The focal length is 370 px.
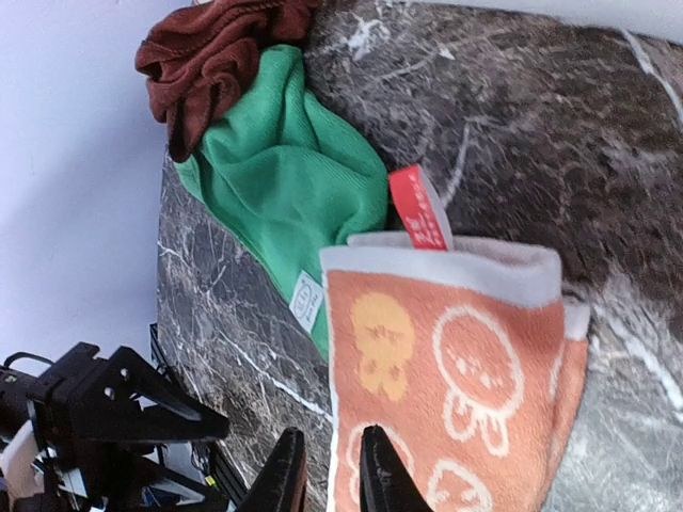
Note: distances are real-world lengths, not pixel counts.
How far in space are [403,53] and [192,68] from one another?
0.476ft

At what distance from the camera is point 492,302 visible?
12.4 centimetres

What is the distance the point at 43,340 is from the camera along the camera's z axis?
0.514 meters

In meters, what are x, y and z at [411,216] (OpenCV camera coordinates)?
(0.032, -0.016, 0.143)

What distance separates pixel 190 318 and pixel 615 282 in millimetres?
451

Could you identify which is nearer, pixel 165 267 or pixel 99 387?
pixel 99 387

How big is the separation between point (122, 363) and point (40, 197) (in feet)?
1.491

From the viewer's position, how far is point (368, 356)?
186 millimetres

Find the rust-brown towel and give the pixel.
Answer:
(213, 53)

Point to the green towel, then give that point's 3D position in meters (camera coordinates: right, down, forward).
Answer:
(288, 181), at (-0.026, -0.046, 0.221)

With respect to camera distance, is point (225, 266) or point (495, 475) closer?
point (495, 475)

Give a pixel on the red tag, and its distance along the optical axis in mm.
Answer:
(419, 208), 138 mm

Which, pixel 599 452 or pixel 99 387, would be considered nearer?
pixel 599 452

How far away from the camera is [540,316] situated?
0.111 metres

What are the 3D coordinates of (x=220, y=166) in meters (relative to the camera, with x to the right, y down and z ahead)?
(-0.075, -0.061, 0.235)

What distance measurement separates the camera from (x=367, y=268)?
0.572ft

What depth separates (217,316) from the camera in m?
0.374

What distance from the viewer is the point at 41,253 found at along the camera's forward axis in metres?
0.470

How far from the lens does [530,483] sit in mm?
117

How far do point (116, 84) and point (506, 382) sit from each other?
1.957ft
